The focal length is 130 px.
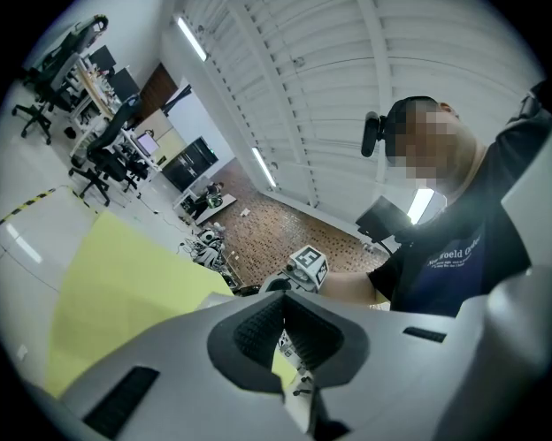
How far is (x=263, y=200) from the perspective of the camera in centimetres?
457.2

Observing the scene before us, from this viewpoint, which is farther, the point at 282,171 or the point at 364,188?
the point at 282,171

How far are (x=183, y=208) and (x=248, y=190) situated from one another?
2.71m

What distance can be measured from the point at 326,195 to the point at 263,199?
2253 mm

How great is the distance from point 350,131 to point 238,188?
5.02m

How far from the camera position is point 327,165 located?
235.7 cm

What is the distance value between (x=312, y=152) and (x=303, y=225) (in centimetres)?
173.1

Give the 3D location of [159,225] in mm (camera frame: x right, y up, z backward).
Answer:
(-2154, -85, -2042)

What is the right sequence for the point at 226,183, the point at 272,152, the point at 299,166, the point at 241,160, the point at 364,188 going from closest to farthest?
the point at 364,188
the point at 299,166
the point at 272,152
the point at 241,160
the point at 226,183

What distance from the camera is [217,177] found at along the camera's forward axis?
7823mm

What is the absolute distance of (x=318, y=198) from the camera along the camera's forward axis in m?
3.42

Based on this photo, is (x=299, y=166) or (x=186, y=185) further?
(x=186, y=185)

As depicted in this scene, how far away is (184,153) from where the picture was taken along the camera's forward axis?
6534 millimetres

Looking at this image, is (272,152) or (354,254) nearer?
(354,254)

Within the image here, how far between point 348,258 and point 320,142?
2249 mm

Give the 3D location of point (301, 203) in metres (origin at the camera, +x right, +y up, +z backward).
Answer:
(0.726, 0.488, -3.789)

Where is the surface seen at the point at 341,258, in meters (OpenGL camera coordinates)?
(1.323, -0.765, -2.452)

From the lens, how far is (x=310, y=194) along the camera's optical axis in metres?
3.28

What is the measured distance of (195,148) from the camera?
267.59 inches

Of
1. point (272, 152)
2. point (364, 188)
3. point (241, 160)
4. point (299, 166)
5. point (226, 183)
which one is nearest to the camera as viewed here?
point (364, 188)

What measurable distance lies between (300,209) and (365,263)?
2.16m

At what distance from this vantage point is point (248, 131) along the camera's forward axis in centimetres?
311.3

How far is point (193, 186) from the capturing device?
7.44 metres
